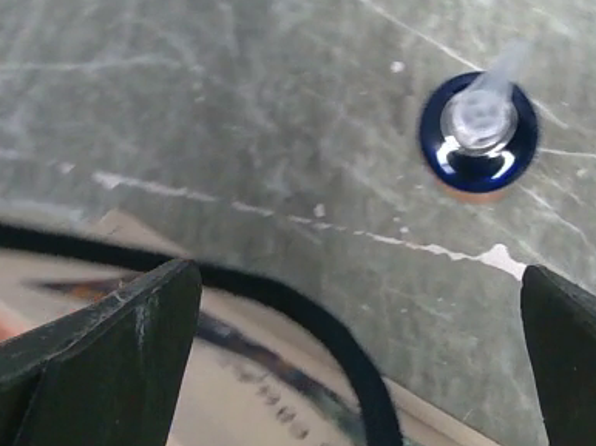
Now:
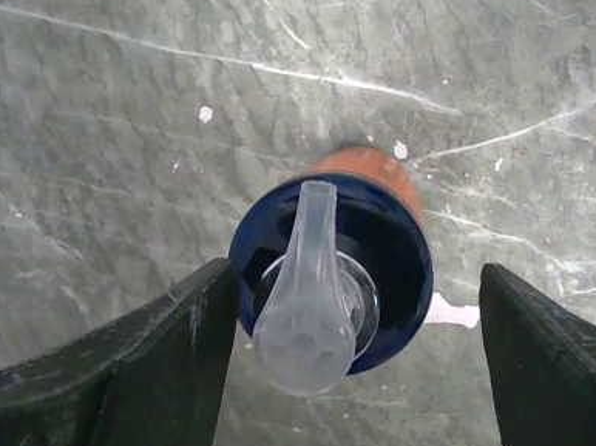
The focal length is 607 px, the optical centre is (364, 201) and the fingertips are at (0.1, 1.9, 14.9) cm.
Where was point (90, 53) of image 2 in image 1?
[339, 2]
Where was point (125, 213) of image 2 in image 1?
[315, 111]
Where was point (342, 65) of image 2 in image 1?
[500, 68]
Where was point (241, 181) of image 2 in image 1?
[401, 119]
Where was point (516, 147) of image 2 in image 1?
out of view
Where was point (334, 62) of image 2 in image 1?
[496, 64]
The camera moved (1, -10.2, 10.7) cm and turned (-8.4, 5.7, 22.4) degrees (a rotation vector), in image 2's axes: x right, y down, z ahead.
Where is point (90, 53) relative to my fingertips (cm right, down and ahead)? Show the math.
Match in image 1: (339, 2)
Lens distortion: small
With the camera's turn undone = (339, 2) rotated by (8.4, -5.7, -22.4) degrees = (178, -65)
Shift in y = -65 - 53 = -118 px
Pixels from centre = -65 - 201 = -266 px
Depth = (focal length × move down - pixels from centre × move ahead) / shift = (607 × (-10.2) - (-266) × 10.7) / (-118) = (-6191.4 - (-2846.2)) / (-118) = -3345.2 / (-118) = 28.3 cm
Right of the camera ≈ -12.9 cm
Down from the camera ≈ -7.0 cm
From the fingertips = (right, down, depth) - fingertips = (-12.9, -7.0, 28.3) - (0.1, 1.9, 14.9) = (-13.0, -8.9, 13.4) cm
Between the fingers? no
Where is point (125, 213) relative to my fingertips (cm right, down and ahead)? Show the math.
Match in image 1: (315, 111)
Lens distortion: small
With the camera's turn undone = (315, 111) rotated by (8.4, -5.7, -22.4) degrees = (203, 57)
Shift in y = 57 - 213 = -156 px
Pixels from centre = 57 - 201 = -144 px
Depth = (focal length × move down - pixels from centre × move ahead) / shift = (607 × (-10.2) - (-144) × 10.7) / (-156) = (-6191.4 - (-1540.8)) / (-156) = -4650.6 / (-156) = 29.8 cm
Right of the camera = (x - centre x) × depth / focal length = (125 - 364) × 29.8 / 607 = -11.7 cm
Down from the camera = (y - centre y) × depth / focal length = (213 - 201) × 29.8 / 607 = 0.6 cm
From the fingertips = (right, down, depth) - fingertips = (-11.7, 0.6, 29.8) - (0.1, 1.9, 14.9) = (-11.8, -1.3, 14.9) cm
Between the fingers? no
